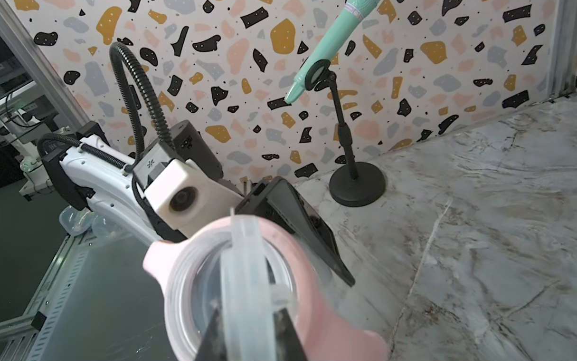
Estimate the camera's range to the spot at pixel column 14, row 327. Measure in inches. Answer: Looks like 26.9 inches.
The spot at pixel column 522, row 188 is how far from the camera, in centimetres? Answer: Approximately 60.4 centimetres.
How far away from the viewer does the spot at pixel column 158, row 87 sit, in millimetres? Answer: Its depth is about 659 millimetres.
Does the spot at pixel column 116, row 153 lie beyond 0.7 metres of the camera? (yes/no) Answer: No
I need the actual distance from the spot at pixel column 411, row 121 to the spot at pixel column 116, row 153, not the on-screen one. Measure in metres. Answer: approx 0.661 metres
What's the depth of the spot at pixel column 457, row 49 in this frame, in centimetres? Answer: 70.1 centimetres.
